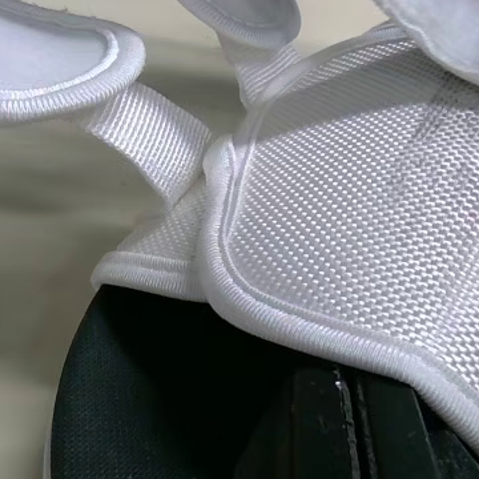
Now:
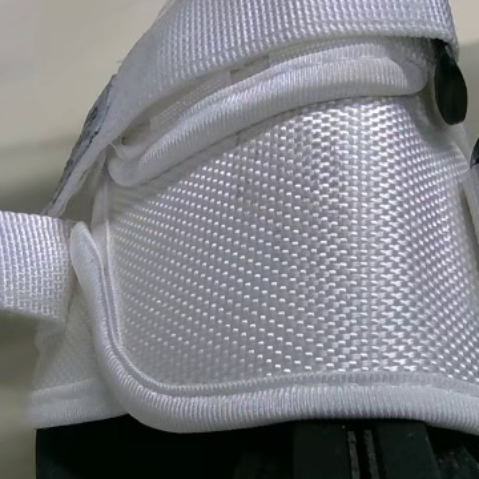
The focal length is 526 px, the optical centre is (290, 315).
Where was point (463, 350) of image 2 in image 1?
moved
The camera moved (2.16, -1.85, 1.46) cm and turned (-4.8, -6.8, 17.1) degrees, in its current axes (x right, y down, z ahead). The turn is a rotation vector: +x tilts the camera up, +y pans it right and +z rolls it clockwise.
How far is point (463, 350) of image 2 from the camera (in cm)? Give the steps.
Match in image 1: it moved, so can't triangulate
Estimated depth ≈ 7.5 cm
